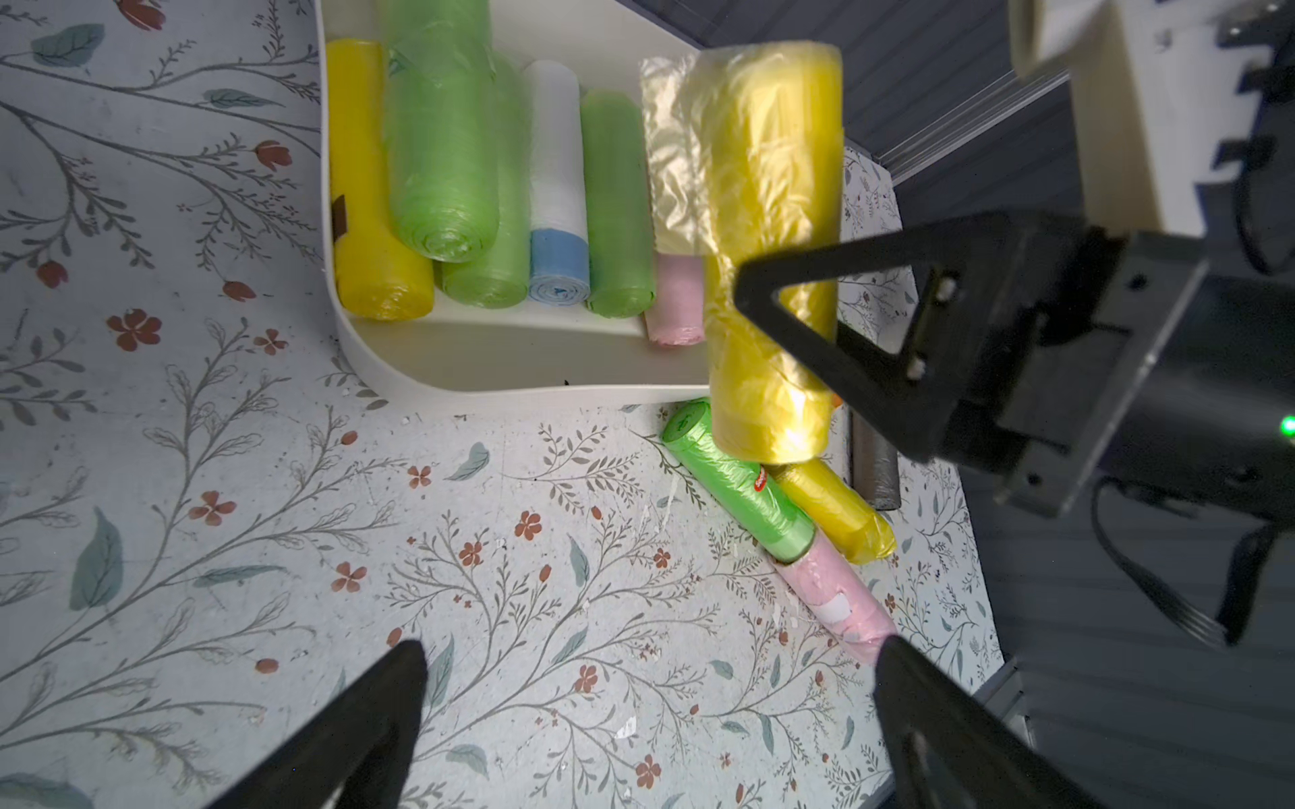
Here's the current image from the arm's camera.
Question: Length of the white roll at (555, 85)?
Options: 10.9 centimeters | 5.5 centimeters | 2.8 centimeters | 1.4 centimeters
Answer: 10.9 centimeters

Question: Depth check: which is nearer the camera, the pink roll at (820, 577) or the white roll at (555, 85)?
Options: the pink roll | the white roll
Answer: the white roll

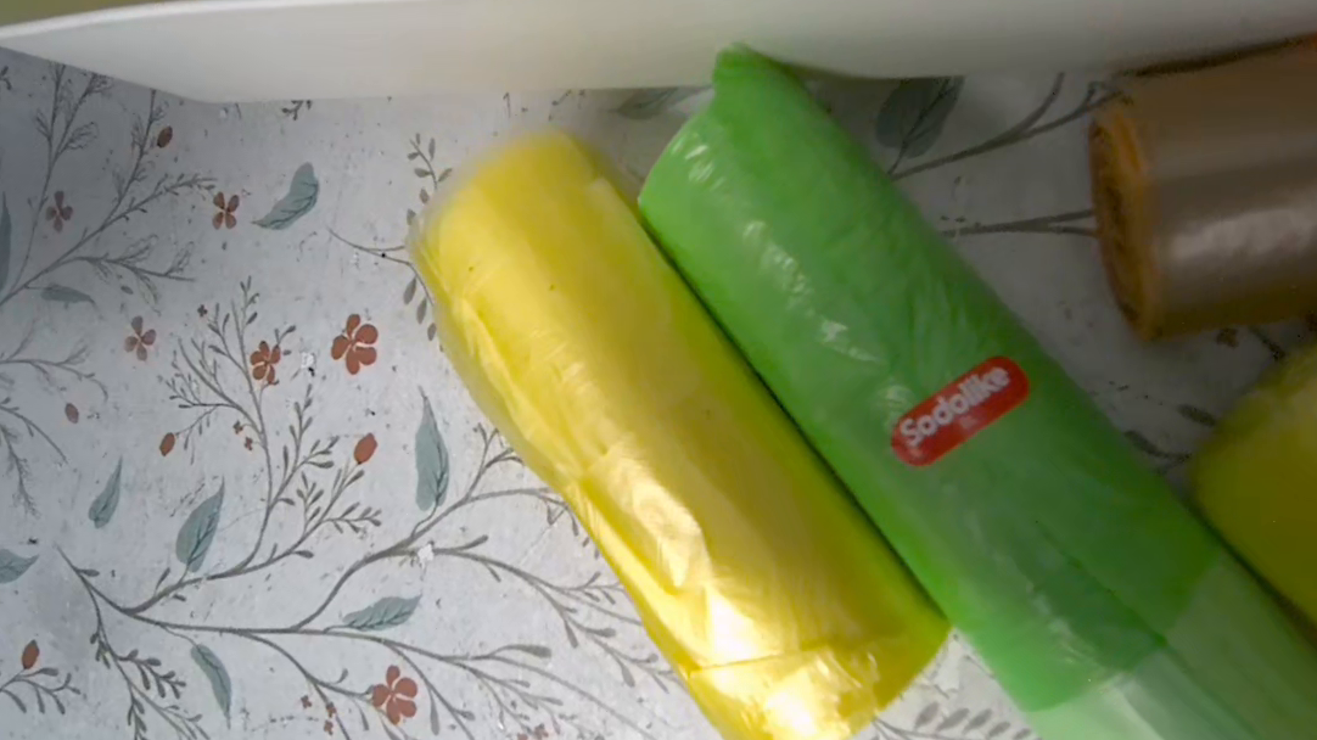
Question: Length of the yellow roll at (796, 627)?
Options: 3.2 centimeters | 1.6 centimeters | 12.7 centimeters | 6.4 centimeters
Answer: 12.7 centimeters

